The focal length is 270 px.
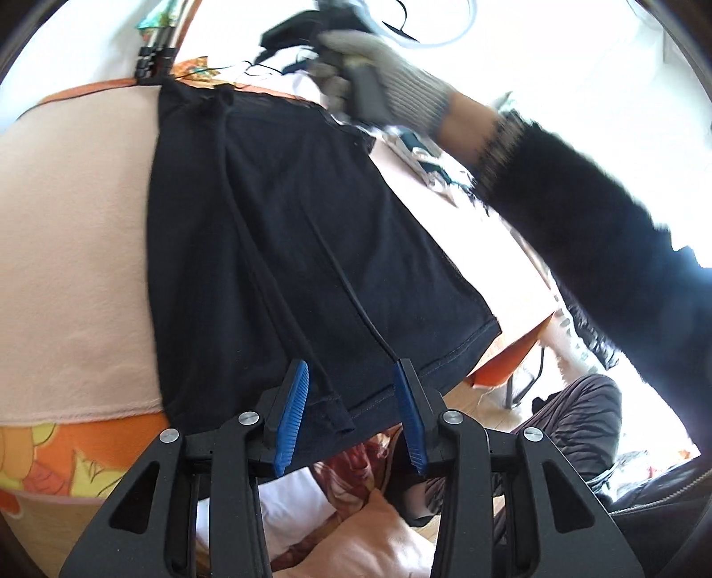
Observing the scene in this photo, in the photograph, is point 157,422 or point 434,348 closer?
point 157,422

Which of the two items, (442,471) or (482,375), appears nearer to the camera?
(442,471)

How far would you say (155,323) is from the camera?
4.74 inches

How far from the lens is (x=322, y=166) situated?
0.31 metres

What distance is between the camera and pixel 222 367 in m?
0.13

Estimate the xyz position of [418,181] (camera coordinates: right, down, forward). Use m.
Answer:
(0.131, -0.222, 0.490)

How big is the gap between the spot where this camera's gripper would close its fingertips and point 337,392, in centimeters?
3.3

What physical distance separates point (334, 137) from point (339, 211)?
20.5cm

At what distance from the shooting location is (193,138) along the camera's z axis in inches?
8.60

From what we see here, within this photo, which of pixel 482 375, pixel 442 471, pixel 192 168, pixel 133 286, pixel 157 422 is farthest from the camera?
pixel 482 375

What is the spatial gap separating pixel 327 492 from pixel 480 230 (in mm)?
608

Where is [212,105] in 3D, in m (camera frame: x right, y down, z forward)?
(-0.174, -0.239, 0.249)

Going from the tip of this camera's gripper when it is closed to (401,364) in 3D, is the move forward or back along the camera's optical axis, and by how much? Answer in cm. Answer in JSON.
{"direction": "back", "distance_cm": 2.3}

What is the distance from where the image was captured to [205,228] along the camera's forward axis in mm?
170

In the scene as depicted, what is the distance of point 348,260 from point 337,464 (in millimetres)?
417

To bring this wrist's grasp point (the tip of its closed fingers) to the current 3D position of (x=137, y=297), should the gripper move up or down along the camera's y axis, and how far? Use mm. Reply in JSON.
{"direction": "up", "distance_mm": 34}

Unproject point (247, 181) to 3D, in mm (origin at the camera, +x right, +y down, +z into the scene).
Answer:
(-94, -104, 220)

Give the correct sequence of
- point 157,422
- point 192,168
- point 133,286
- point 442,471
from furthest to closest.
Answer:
point 192,168
point 133,286
point 157,422
point 442,471

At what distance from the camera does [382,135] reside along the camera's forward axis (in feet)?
1.82

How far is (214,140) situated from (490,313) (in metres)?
0.37

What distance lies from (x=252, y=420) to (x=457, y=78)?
940mm

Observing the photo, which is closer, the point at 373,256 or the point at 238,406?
the point at 238,406

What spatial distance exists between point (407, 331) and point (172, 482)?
19.6 centimetres

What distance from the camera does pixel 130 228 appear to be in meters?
0.14

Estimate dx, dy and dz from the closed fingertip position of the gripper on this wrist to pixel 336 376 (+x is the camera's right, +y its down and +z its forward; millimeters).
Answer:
(-9, 14, 30)

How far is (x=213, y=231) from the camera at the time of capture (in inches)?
6.76

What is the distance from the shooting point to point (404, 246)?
292mm
